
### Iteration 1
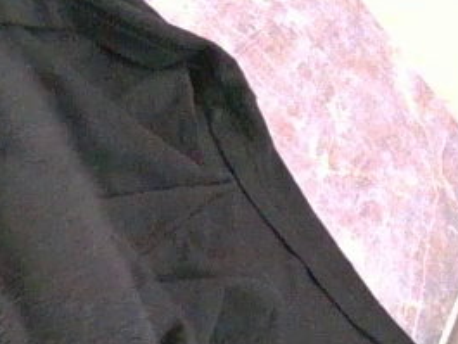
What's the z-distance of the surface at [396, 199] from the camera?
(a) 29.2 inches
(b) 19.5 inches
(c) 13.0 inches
(b)
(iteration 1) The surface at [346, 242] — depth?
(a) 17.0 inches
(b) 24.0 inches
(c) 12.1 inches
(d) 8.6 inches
(a)
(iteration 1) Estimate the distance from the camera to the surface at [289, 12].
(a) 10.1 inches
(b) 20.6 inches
(b)

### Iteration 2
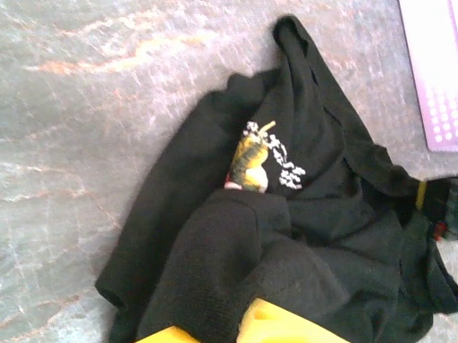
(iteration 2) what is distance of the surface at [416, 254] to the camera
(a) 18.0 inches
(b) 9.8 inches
(a)

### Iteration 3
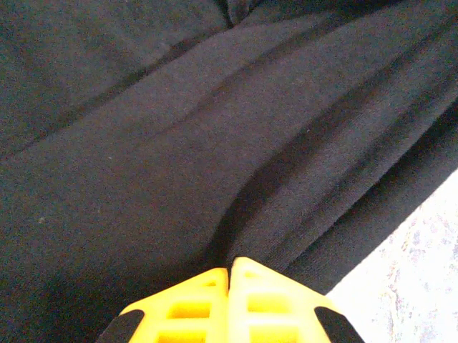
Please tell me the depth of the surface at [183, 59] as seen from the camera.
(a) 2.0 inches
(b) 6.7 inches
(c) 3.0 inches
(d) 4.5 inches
(d)
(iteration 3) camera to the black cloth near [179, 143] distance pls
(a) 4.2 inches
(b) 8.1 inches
(a)
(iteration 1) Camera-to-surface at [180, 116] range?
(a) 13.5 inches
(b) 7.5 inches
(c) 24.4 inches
(a)

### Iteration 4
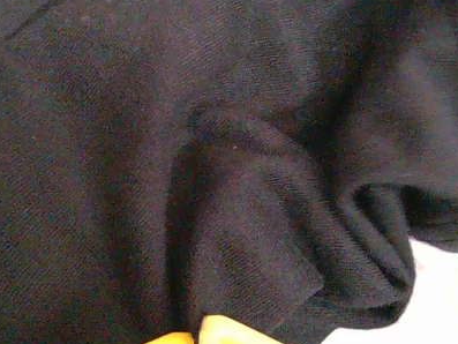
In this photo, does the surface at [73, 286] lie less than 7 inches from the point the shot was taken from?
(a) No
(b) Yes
(b)
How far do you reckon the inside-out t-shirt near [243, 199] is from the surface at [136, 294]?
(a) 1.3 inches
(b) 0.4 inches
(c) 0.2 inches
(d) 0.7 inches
(a)

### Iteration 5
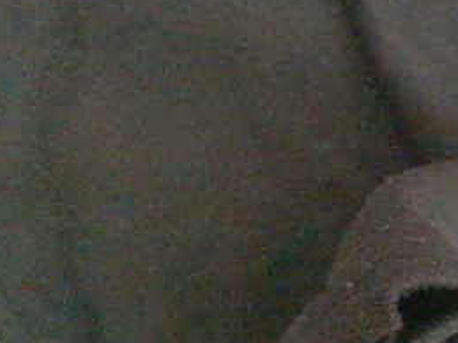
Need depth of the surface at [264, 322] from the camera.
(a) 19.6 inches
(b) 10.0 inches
(b)

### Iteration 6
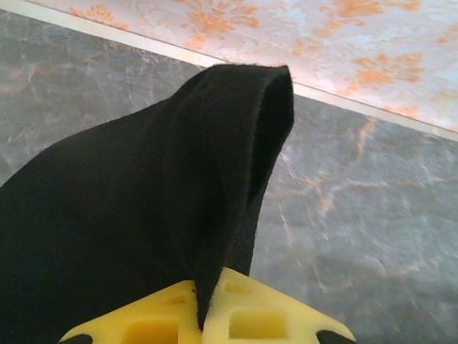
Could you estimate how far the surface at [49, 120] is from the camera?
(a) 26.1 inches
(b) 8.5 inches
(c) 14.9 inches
(b)
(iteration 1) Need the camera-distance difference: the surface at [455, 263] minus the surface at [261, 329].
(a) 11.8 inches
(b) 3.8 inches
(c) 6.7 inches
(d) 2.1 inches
(c)
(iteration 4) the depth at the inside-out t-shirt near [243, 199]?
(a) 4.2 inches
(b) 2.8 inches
(a)
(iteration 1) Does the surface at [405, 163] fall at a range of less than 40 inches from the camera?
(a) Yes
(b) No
(a)
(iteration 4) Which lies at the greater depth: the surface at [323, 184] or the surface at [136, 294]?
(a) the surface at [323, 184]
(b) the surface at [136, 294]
(a)
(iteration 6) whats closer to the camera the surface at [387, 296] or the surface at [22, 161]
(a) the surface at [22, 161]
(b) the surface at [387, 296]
(a)
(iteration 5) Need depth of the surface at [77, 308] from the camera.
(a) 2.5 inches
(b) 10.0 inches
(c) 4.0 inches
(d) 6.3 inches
(b)
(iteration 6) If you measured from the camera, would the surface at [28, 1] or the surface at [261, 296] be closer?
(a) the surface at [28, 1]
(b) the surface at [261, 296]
(b)
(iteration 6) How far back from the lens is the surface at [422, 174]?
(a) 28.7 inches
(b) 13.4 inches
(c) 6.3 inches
(b)
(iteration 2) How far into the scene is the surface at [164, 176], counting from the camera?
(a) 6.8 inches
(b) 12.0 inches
(b)
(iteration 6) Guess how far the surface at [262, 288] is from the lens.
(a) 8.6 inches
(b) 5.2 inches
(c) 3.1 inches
(c)
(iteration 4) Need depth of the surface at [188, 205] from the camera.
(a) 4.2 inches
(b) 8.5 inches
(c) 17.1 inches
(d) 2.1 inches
(a)
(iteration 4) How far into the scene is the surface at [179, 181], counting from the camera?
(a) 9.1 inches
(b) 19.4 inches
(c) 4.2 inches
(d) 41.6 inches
(c)
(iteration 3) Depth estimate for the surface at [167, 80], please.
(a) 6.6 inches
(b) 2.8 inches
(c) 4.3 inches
(c)
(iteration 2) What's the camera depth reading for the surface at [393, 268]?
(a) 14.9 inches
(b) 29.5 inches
(a)
